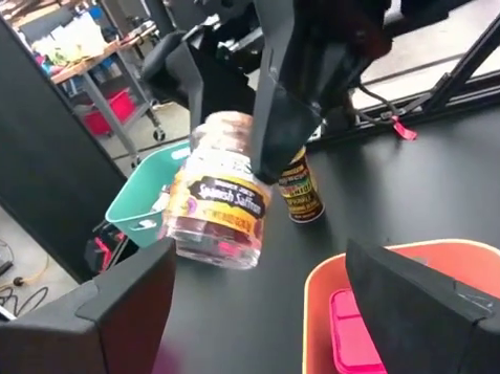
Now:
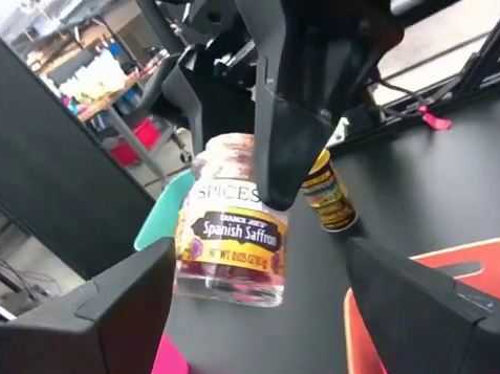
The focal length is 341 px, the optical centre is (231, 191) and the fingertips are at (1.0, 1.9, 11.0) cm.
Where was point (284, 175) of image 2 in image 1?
[275, 154]
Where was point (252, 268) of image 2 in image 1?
[237, 229]
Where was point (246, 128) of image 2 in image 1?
[243, 109]
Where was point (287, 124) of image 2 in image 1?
[284, 110]
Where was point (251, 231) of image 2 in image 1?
[241, 198]
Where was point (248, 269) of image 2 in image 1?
[235, 230]
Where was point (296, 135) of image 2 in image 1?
[290, 121]
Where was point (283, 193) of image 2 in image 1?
[273, 169]
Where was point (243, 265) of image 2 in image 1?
[231, 226]
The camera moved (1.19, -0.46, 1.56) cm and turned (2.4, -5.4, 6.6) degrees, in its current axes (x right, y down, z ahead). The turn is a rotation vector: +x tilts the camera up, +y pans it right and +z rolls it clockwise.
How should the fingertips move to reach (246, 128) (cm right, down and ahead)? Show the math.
Match in image 1: (243, 109)
Lens distortion: small
Corrected for the turn = (243, 109) rotated by (-2.4, 5.4, -6.6) degrees = (266, 121)
Parallax in x = 266 − 246 = 20 px
Pixels from centre = 266 − 231 = 35 px
Depth = (focal length × move right − pixels from centre × move ahead) / parallax = (341 × 1.19 − 35 × 1.56) / 20 = (405.79 − 54.6) / 20 = 351.19 / 20 = 17.6 cm
Right of the camera = (x − centre x) × depth / focal length = (246 − 231) × 17.6 / 341 = 0.8 cm
Down from the camera = (y − centre y) × depth / focal length = (128 − 191) × 17.6 / 341 = -3.3 cm
From the fingertips = (right, down, depth) − fingertips = (0.8, -3.3, 17.6) − (1.0, 1.9, 11.0) = (-0.2, -5.2, 6.6) cm
If I closed now, would that point be between the fingertips? no
